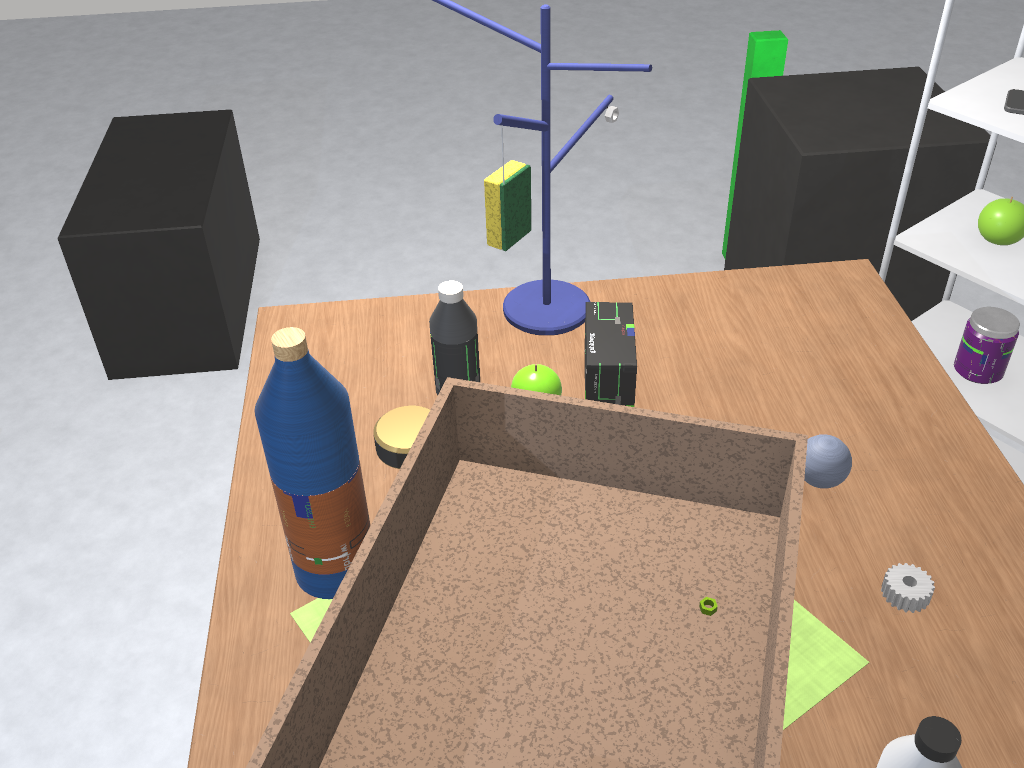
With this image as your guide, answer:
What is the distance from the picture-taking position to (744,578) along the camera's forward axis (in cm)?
107.3

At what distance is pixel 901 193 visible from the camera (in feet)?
5.594

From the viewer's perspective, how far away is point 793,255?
212.5 centimetres

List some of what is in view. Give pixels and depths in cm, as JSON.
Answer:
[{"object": "nut", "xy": [706, 609], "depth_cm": 103.3}, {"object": "gear", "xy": [907, 587], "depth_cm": 103.7}]

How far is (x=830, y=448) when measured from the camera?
1.139 meters

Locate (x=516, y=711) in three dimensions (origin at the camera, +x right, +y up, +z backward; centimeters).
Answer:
(0.4, -30.8, -95.8)

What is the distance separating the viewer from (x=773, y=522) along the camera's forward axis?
1133 mm

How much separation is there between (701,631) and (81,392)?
215.8cm

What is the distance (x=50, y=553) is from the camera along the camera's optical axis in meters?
2.270

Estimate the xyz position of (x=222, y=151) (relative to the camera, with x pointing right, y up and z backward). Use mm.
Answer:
(-796, 639, -2797)

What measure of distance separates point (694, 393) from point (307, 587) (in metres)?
0.550

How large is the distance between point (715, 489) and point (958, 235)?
91.5 centimetres

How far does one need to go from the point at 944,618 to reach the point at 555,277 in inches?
84.00

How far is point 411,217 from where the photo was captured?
3363 mm

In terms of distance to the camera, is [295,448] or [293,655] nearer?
[295,448]

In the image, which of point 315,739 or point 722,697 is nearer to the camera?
point 315,739

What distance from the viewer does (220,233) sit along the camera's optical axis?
2.680m

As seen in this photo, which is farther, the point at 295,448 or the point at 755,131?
the point at 755,131
